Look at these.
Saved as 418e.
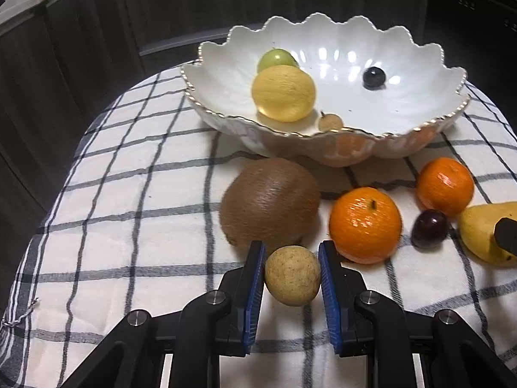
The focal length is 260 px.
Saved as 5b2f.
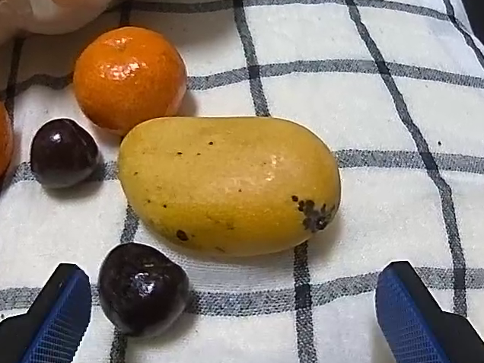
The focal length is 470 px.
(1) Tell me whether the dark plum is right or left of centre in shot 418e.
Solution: right
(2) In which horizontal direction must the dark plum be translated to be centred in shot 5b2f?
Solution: right
